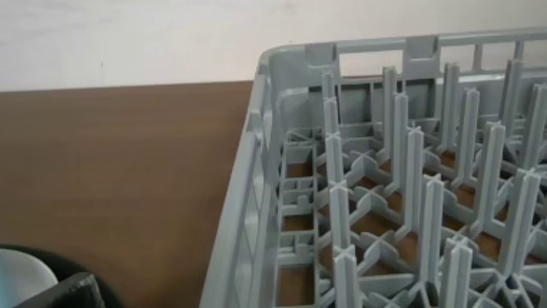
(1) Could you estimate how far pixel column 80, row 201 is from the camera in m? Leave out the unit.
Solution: 0.448
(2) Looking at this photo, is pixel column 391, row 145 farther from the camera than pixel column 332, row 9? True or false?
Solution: False.
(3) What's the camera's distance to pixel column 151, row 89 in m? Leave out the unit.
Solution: 0.653
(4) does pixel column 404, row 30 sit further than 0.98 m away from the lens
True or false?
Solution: False.
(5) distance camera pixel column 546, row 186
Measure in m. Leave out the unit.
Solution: 0.351
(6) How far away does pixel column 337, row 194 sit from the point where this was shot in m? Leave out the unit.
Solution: 0.257
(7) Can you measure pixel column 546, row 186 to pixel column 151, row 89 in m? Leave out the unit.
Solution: 0.501
